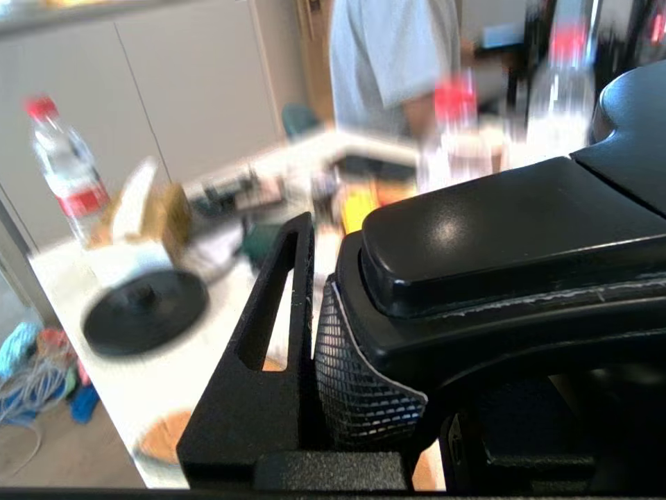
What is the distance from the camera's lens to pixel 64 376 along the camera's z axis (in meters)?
1.659

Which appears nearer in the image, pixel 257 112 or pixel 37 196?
pixel 37 196

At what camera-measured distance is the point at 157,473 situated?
335 mm

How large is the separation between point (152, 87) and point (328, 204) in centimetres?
142.3

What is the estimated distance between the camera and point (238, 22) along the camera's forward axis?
1.848 meters

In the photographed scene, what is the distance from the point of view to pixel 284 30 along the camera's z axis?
1.998m

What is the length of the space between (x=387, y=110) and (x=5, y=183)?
142.5cm

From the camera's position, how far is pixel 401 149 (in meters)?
0.809

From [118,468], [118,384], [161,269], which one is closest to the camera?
[118,384]

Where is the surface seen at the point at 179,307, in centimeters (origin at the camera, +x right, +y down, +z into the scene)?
(-16.6, 6.2, 48.0)

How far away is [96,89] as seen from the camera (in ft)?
5.253

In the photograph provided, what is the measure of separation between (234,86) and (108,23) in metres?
0.526

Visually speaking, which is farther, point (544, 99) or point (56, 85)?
point (56, 85)

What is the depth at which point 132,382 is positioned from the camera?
0.419 m

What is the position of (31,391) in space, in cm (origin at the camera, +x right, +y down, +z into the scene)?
(-112.5, 52.7, 163.5)

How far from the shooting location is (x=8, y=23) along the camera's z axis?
4.585 ft

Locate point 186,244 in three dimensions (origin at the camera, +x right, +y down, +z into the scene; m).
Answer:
(-0.199, -0.007, 0.608)

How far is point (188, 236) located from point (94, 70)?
130.7 centimetres

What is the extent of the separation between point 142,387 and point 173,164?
63.28 inches

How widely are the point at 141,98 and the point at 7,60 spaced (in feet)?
1.402

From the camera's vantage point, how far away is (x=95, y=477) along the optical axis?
131.7cm

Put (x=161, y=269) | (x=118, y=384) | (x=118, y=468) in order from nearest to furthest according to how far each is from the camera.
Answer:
(x=118, y=384) → (x=161, y=269) → (x=118, y=468)

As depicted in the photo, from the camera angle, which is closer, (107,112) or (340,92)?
(340,92)
